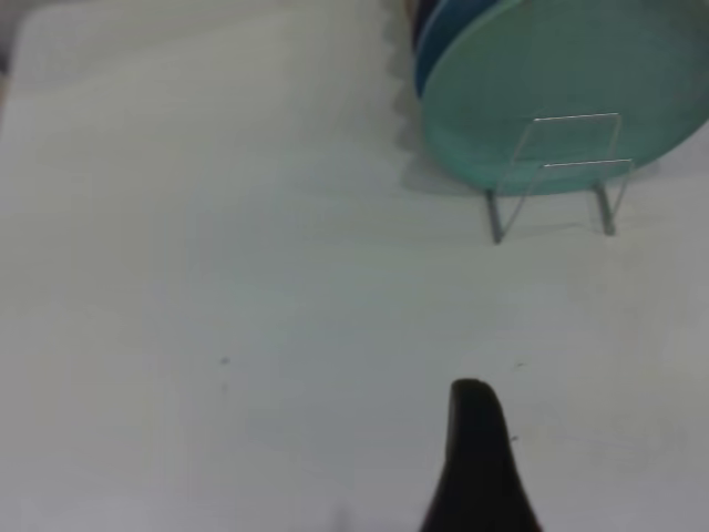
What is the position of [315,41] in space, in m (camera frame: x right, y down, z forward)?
(-0.042, -0.208, 0.609)

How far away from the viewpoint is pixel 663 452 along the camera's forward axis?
1.502 feet

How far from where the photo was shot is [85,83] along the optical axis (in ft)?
1.991

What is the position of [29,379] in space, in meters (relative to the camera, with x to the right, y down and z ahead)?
(-0.246, 0.078, 0.507)

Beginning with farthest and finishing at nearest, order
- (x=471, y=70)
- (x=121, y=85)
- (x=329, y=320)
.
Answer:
1. (x=121, y=85)
2. (x=329, y=320)
3. (x=471, y=70)

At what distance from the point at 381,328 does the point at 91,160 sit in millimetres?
288

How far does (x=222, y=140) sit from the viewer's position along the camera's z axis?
57.6cm

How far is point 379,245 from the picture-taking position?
0.529 m

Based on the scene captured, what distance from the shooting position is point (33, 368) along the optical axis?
51.0 centimetres

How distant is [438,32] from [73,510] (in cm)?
40.0

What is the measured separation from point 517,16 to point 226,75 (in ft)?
0.979

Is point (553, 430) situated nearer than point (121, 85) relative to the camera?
Yes

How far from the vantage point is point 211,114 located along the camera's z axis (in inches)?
23.09

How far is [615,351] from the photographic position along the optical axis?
1.593 ft

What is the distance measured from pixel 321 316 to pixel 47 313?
212mm

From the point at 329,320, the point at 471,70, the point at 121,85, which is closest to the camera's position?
the point at 471,70

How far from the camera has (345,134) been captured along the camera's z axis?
57.1cm

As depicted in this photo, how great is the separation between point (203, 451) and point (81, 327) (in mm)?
138

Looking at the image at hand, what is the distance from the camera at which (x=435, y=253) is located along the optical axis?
1.719 feet

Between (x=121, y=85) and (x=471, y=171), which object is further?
(x=121, y=85)

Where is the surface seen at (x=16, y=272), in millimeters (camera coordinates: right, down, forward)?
(-273, -2, 541)

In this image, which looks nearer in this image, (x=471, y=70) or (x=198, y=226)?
(x=471, y=70)

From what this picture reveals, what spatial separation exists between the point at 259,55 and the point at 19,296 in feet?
0.934
